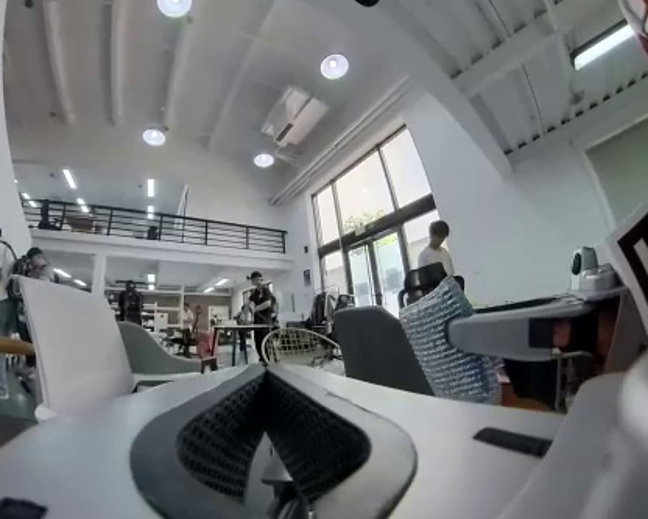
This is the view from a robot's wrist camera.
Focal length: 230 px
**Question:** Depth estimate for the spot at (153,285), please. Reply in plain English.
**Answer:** 5.60 metres from the camera.

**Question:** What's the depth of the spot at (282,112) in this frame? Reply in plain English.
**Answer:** That's 4.45 metres.

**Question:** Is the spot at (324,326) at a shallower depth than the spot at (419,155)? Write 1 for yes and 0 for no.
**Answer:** 0

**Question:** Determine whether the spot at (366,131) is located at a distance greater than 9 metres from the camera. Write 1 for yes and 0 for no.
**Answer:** 0

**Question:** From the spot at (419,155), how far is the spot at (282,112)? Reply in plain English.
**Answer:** Just about 2.85 metres.

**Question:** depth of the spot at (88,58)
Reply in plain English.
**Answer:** Roughly 2.40 metres from the viewpoint.

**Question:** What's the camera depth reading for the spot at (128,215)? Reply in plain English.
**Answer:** The spot at (128,215) sits about 4.49 metres away.

